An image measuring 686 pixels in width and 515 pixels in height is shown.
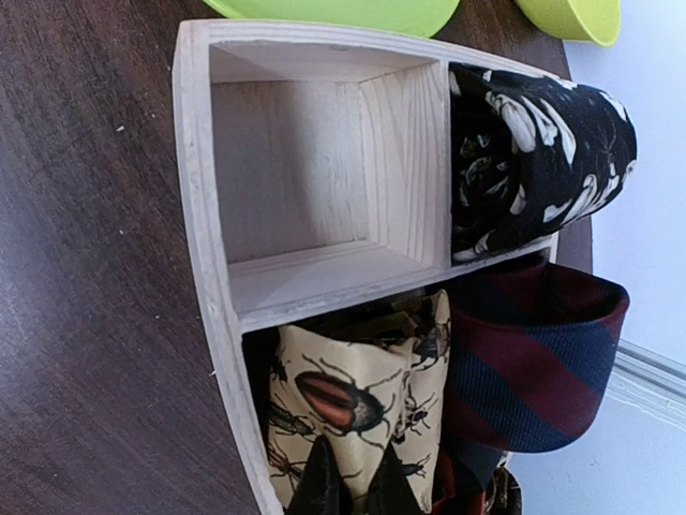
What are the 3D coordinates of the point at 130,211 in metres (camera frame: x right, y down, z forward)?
(-0.080, -0.016, 0.117)

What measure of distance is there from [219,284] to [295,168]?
0.228 feet

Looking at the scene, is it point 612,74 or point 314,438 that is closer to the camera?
point 314,438

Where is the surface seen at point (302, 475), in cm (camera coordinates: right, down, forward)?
(-1.0, 4.9, 7.0)

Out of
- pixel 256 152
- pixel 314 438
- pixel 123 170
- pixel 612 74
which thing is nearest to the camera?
pixel 314 438

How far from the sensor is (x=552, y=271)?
0.145 m

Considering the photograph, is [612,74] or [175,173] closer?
[175,173]

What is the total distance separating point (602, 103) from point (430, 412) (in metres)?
0.119

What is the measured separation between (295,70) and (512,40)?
0.539 feet

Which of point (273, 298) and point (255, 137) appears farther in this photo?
point (255, 137)

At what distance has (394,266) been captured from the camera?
128 millimetres

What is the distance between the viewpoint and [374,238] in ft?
0.521

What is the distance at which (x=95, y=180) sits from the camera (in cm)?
10.8

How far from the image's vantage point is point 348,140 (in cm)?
14.9

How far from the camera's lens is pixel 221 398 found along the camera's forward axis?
0.152 metres

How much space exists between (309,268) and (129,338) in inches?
3.15

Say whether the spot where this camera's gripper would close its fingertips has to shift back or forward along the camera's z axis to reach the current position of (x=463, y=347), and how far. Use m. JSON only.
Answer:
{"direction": "forward", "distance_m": 0.028}

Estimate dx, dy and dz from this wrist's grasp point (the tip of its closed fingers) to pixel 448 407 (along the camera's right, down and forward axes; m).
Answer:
(0.038, 0.006, 0.040)

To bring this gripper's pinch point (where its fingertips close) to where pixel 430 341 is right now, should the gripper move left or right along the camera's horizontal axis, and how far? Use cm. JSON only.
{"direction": "right", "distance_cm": 2.1}

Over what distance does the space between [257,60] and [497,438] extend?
6.26 inches

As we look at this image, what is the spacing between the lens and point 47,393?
0.361 ft

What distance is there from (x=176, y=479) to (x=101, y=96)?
0.179 meters

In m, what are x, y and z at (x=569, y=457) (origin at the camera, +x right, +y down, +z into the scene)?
(0.246, 0.224, 0.309)

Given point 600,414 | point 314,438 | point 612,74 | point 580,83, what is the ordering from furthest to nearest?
1. point 600,414
2. point 580,83
3. point 612,74
4. point 314,438

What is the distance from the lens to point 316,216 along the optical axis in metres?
0.151

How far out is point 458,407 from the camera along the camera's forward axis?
5.10 inches

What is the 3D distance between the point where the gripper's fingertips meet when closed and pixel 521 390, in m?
0.064
